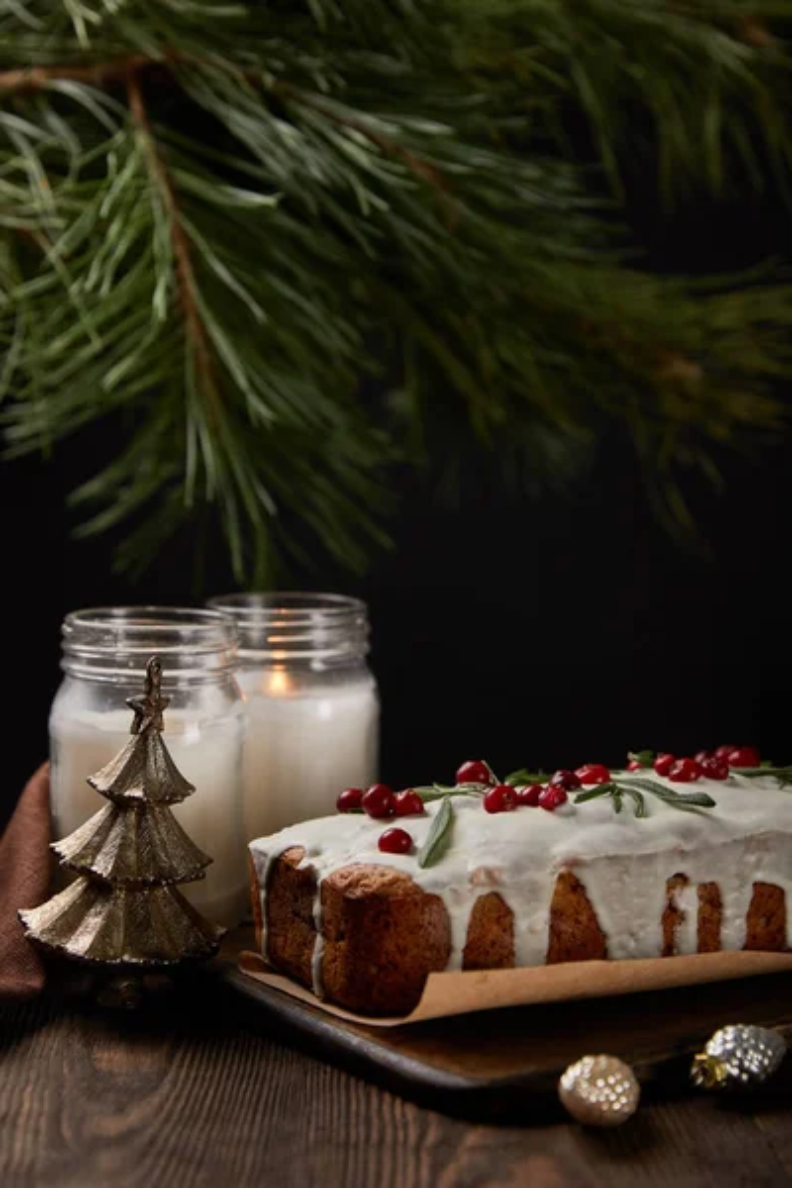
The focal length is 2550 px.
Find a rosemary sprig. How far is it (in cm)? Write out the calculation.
Position in the image: (638, 794)
Edges: (579, 792), (715, 802)
Span in the image = sqrt((715 - 579)**2 + (802 - 792)**2) = 136 px
Physical span ~ 5.6 cm
Distance from the camera = focal length * physical span / span in the image = 2550 * 5.6 / 136 = 105.0 cm
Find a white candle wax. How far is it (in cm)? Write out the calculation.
Position in the image: (193, 812)
Edges: (56, 713), (246, 858)
Span in the image = sqrt((246 - 56)**2 + (858 - 713)**2) = 239 px
Physical span ~ 10.2 cm
Distance from the camera = focal length * physical span / span in the image = 2550 * 10.2 / 239 = 108.8 cm
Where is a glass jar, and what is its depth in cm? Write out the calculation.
Position in the image: (185, 729)
Edges: (109, 610), (236, 923)
Span in the image = sqrt((236 - 109)**2 + (923 - 610)**2) = 338 px
Physical span ~ 14.4 cm
Distance from the camera = focal length * physical span / span in the image = 2550 * 14.4 / 338 = 108.6 cm
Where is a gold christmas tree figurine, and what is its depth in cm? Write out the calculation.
Position in the image: (131, 862)
Edges: (115, 965), (155, 656)
Span in the image = sqrt((155 - 115)**2 + (965 - 656)**2) = 312 px
Physical span ~ 12.2 cm
Distance from the camera = focal length * physical span / span in the image = 2550 * 12.2 / 312 = 99.7 cm
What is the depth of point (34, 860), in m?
1.103
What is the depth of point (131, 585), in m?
1.493
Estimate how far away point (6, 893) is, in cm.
108.0
